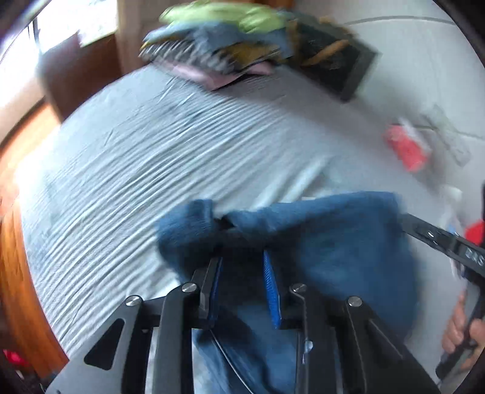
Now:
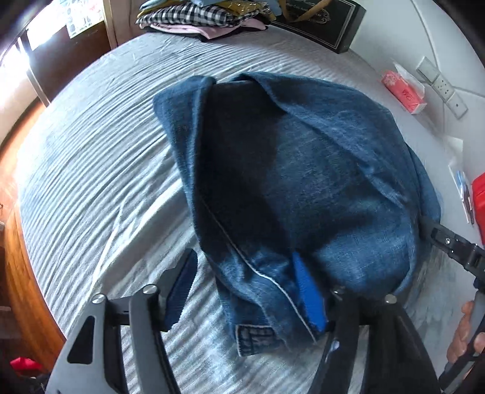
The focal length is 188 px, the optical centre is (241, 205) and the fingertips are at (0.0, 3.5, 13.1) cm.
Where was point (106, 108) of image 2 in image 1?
[105, 174]
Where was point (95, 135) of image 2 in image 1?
[96, 209]
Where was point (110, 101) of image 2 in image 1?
[108, 164]
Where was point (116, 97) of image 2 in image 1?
[114, 162]
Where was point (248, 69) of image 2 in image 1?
[249, 140]
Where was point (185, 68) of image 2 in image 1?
[183, 134]
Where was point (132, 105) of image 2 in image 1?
[129, 180]
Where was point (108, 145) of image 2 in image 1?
[109, 225]
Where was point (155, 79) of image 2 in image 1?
[152, 146]
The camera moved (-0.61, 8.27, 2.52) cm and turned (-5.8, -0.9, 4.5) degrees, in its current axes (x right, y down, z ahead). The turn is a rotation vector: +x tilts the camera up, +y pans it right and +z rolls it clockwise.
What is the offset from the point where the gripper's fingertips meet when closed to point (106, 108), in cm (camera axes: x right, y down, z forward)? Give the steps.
Same point in image 1: (105, 174)
Lens distortion: too large to triangulate
Depth ≈ 17.8 cm
Right of the camera ≈ -18.2 cm
Down from the camera ≈ -13.1 cm
Offset = (right, down, depth) − fingertips = (-18.2, -13.1, 17.8) − (0.0, 3.5, 13.1) = (-18.2, -16.6, 4.7) cm
If I closed now, would that point be between the fingertips? no
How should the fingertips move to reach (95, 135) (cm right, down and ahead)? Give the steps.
Same point in image 1: (96, 209)
Lens distortion: too large to triangulate
Depth ≈ 16.1 cm
Right of the camera ≈ -17.4 cm
Down from the camera ≈ -8.3 cm
Offset = (right, down, depth) − fingertips = (-17.4, -8.3, 16.1) − (0.0, 3.5, 13.1) = (-17.4, -11.8, 3.0) cm
If I closed now, would that point be between the fingertips? no
